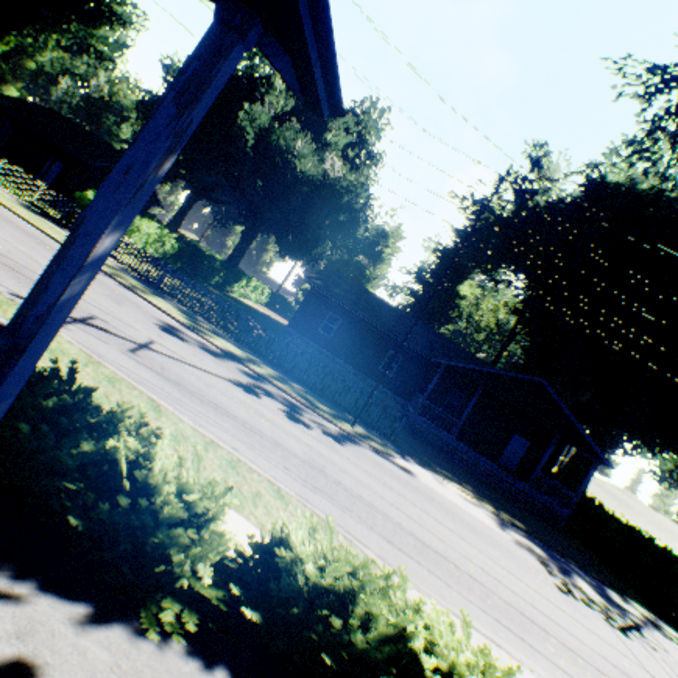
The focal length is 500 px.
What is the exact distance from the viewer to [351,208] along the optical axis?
40411mm

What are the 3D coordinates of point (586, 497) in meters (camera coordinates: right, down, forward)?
(15.65, 9.81, 33.09)

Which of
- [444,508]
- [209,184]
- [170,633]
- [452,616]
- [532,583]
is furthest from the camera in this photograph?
[209,184]

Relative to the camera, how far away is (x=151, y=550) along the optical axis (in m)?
4.91

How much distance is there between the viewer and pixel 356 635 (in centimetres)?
523

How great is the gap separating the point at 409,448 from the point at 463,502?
516 centimetres

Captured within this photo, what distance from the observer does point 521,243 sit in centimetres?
5177

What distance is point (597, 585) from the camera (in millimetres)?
19728

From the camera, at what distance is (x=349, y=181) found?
41.6m

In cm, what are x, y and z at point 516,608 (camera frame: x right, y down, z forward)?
(378, 565, 1142)

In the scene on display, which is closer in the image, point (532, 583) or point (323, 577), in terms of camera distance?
point (323, 577)

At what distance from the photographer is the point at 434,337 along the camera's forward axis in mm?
38273

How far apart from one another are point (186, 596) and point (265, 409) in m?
9.43

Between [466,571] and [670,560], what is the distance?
17697 millimetres

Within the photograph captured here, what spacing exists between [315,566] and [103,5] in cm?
7005

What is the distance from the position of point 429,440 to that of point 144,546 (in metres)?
28.5

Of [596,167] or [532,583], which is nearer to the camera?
[532,583]

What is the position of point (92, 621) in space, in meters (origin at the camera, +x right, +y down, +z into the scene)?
(-2.03, 2.28, 4.39)

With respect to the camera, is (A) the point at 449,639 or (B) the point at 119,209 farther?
(A) the point at 449,639

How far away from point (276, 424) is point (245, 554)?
8009 millimetres

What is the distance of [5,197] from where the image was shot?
20.9 meters

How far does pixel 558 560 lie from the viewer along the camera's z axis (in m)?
19.6

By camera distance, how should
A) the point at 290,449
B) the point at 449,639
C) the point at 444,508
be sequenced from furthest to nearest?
1. the point at 444,508
2. the point at 290,449
3. the point at 449,639
